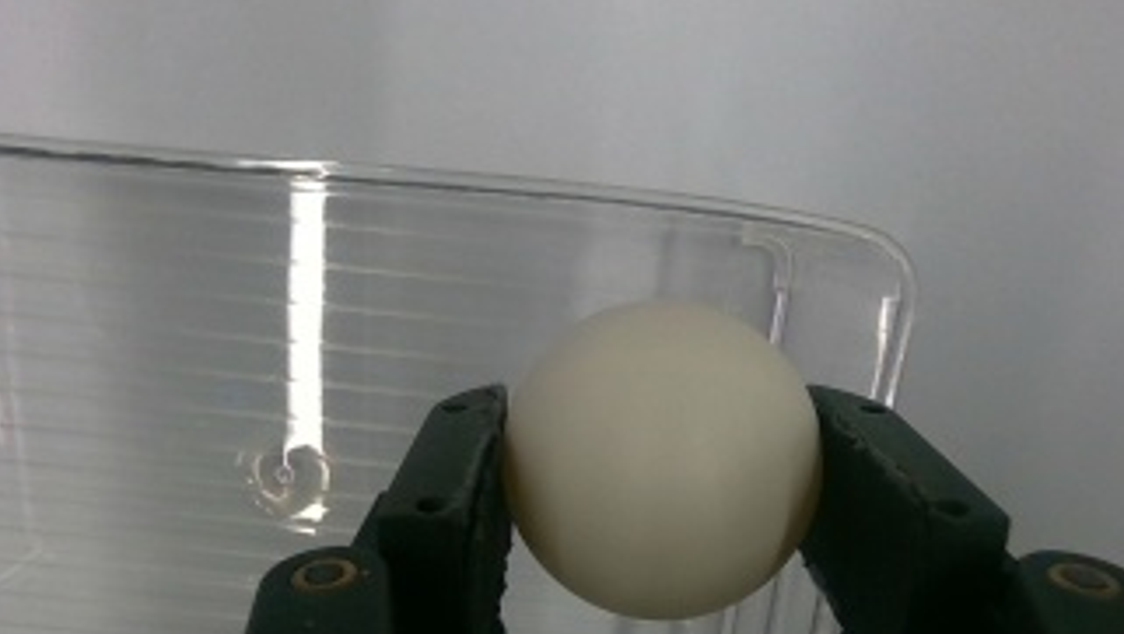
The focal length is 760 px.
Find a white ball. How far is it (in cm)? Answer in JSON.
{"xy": [663, 429], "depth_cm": 7.5}
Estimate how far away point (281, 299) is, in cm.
19.9
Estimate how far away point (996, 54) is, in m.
0.182
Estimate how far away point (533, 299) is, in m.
0.198
